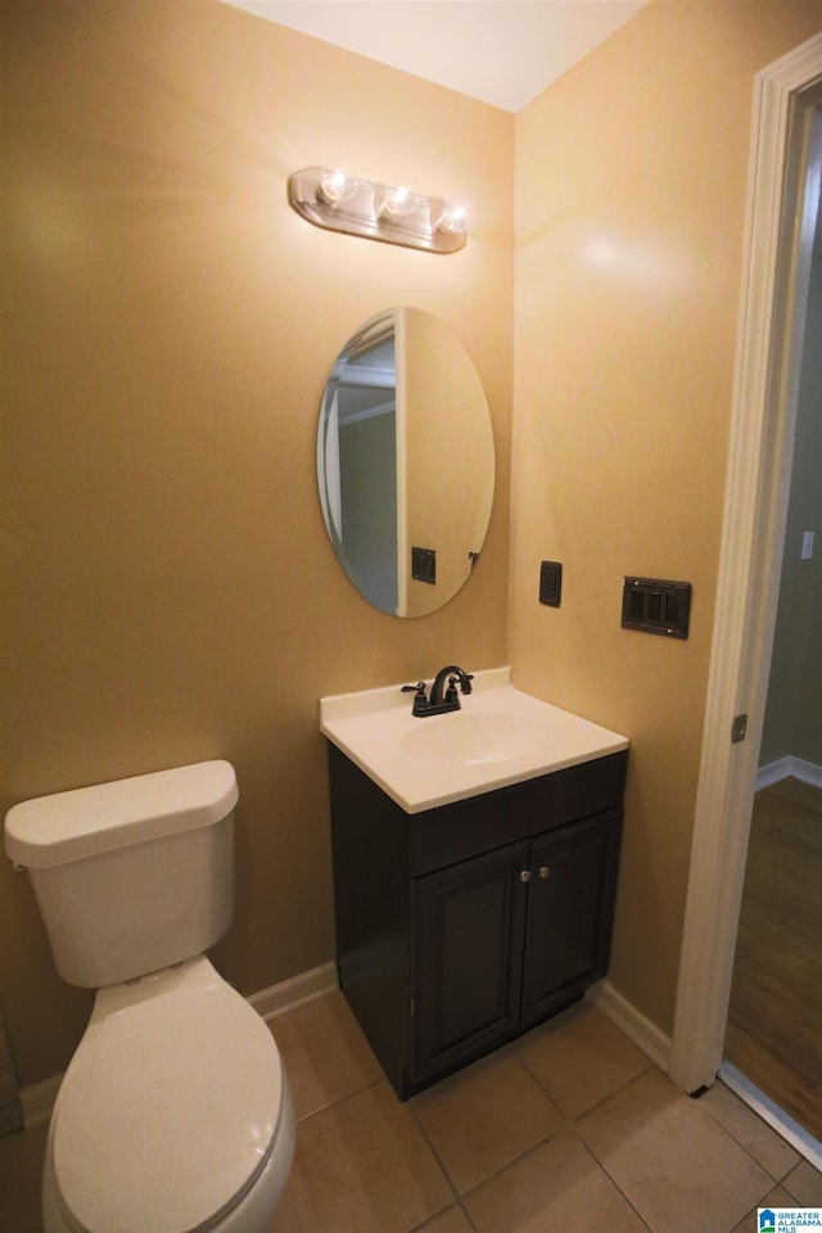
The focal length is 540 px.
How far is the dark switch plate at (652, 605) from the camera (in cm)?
129.0
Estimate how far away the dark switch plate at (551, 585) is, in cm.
160.1
